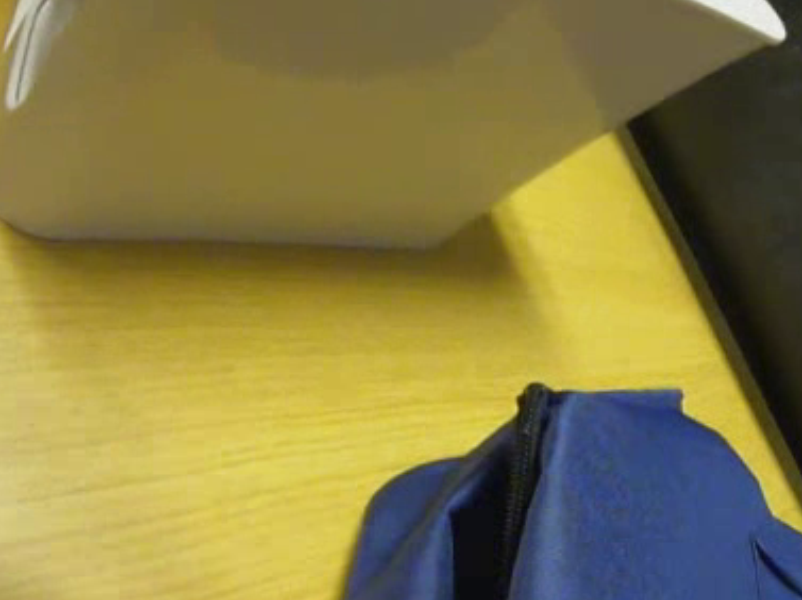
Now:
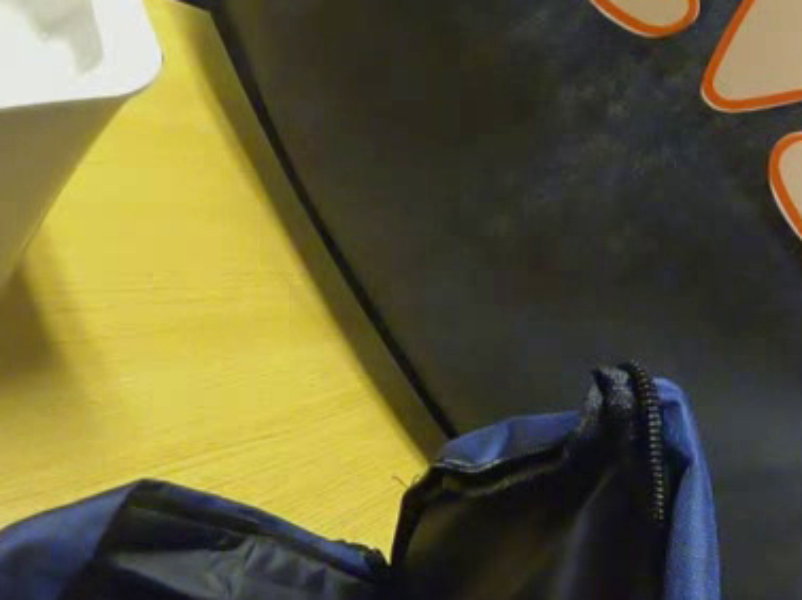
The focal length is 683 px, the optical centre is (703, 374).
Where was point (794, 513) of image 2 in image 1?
out of view
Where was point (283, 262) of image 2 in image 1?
[665, 234]
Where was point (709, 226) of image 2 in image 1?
out of view
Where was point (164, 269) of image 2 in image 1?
[586, 216]
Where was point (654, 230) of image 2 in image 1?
out of view
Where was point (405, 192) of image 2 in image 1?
out of view
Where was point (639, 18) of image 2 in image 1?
out of view
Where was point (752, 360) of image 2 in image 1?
out of view
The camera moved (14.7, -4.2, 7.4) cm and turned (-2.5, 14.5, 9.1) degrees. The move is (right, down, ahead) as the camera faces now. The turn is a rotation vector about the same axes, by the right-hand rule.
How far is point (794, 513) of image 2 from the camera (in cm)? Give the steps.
Match in image 1: out of view, so can't triangulate
Depth by eye ~ 47.8 cm
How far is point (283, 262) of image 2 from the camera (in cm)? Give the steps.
Match in image 1: (665, 234)
Lens distortion: too large to triangulate
Depth by eye ~ 49.2 cm
